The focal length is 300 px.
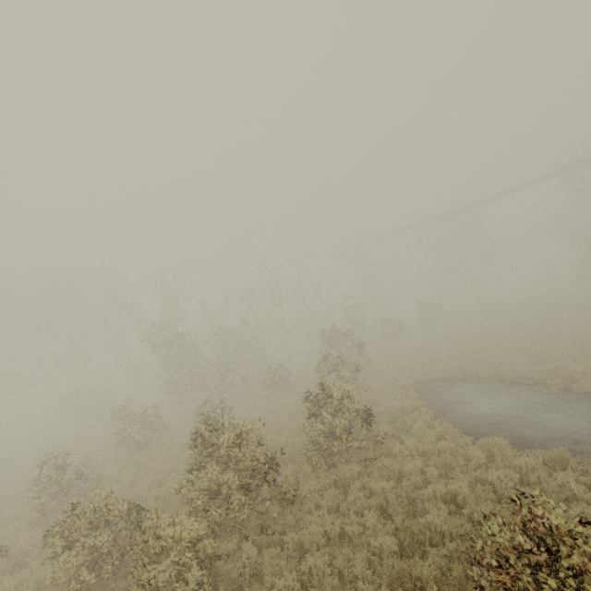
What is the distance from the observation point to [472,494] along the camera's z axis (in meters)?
7.46

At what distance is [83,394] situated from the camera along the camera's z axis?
2205cm

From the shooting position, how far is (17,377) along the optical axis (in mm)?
27344

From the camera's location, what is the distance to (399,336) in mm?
28250

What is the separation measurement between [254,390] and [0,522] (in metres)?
12.6

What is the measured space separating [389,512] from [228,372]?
15135mm

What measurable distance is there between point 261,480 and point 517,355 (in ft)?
56.0

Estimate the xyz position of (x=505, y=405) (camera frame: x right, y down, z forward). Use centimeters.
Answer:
(902, 474, 1269)

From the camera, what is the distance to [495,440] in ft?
30.8

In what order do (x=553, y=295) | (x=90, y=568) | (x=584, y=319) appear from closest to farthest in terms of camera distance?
(x=90, y=568)
(x=584, y=319)
(x=553, y=295)

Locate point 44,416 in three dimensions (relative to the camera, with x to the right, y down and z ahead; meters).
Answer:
(-20.89, 10.12, 24.62)

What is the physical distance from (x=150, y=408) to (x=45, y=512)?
5722mm

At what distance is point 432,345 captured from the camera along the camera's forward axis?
23594 millimetres

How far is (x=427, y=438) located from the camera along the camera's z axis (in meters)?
10.4

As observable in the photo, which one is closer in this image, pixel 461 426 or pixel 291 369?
pixel 461 426

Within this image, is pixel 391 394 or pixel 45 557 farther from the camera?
pixel 391 394

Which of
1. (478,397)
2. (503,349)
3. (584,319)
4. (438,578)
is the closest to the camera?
(438,578)

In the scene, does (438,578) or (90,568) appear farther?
(90,568)

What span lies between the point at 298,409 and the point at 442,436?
24.0 ft

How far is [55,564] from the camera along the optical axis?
6.29 metres

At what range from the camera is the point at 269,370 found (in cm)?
1977
